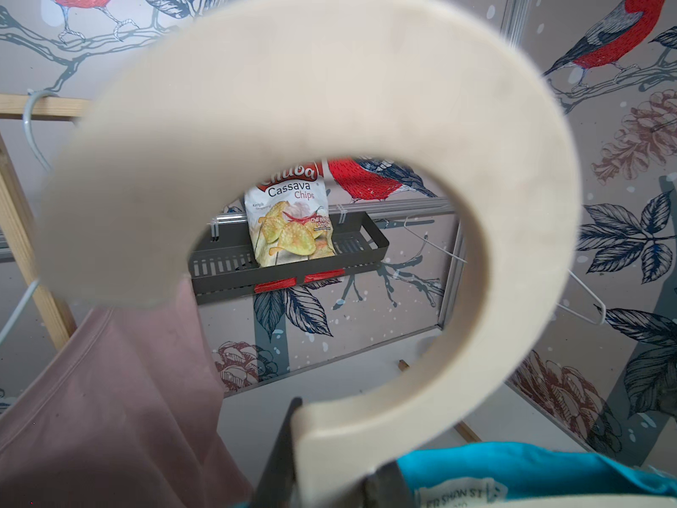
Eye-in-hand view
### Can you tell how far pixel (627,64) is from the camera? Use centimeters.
Around 56.9 centimeters.

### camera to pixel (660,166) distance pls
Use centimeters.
Roughly 55.2 centimeters from the viewpoint.

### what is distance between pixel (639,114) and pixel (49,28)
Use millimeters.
997 millimeters or so.

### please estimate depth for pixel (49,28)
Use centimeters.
37.6 centimeters, roughly.

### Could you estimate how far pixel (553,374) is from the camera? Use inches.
30.3 inches or so.

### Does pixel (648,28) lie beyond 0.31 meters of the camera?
yes

